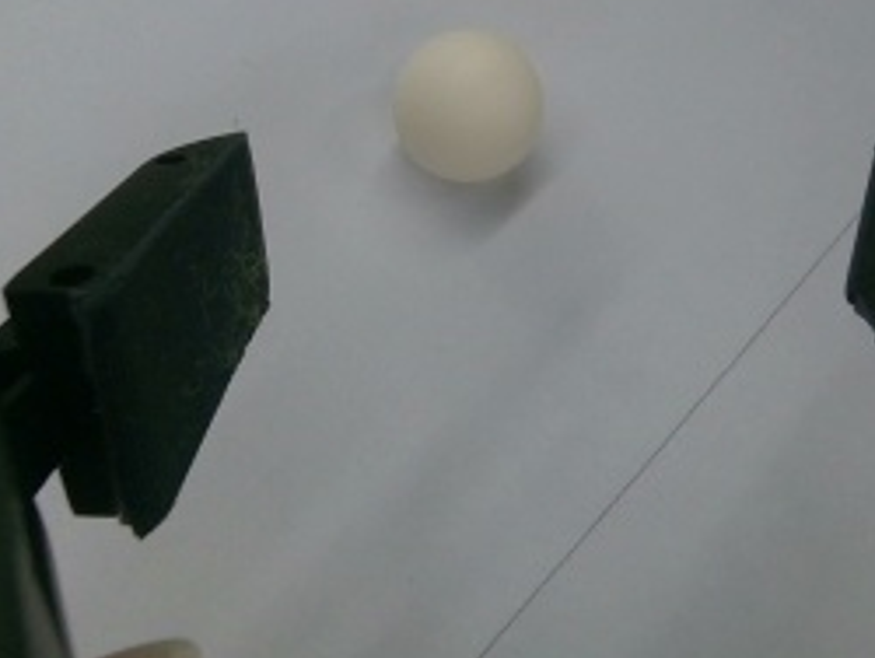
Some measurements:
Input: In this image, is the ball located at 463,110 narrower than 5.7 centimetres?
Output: Yes
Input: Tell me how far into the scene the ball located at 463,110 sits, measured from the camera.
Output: 7.3 inches
